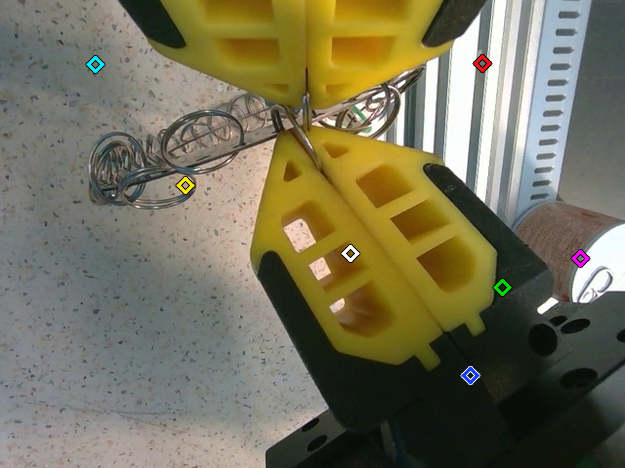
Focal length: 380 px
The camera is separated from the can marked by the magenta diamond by 25.5 cm.
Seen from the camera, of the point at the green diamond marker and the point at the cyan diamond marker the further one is the point at the cyan diamond marker.
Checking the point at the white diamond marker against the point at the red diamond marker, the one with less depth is the point at the white diamond marker.
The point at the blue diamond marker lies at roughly 6.9 cm from the camera.
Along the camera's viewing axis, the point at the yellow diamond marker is 23.6 cm out.
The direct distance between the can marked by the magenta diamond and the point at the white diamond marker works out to 24.5 cm.
